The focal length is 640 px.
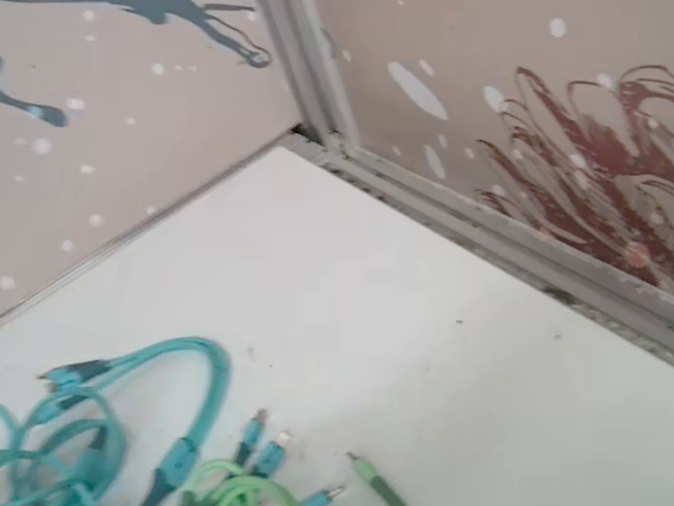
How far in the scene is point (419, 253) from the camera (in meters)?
0.415

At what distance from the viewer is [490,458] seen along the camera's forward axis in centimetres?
29.4

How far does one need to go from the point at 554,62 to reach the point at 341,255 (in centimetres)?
18.0

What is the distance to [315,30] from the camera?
0.567 metres

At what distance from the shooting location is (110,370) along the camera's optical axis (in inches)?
16.90

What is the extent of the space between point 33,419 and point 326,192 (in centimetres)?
23.8

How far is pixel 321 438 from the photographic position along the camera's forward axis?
0.336m

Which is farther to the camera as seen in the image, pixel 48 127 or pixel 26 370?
pixel 48 127

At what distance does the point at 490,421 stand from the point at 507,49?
0.680 ft

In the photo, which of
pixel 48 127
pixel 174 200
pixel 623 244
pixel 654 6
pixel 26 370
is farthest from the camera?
pixel 174 200

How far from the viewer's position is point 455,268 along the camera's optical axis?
1.292 feet

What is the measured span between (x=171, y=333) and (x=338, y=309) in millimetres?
115

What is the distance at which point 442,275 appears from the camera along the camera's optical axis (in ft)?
1.292

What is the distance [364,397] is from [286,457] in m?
0.049

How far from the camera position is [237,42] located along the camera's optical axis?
1.895 ft

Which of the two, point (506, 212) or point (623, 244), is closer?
point (623, 244)

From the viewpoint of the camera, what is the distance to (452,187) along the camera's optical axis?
529mm

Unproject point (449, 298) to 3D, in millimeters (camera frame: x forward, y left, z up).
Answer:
(378, -69, -25)

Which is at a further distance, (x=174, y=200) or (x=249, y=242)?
(x=174, y=200)

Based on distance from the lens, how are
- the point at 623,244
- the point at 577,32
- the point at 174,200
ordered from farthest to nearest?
the point at 174,200
the point at 623,244
the point at 577,32

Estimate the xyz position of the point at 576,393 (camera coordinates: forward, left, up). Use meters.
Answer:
(0.302, -0.118, -0.064)

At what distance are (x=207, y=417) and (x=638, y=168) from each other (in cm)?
27.3

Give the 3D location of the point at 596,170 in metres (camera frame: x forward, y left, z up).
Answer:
(0.372, -0.159, 0.047)
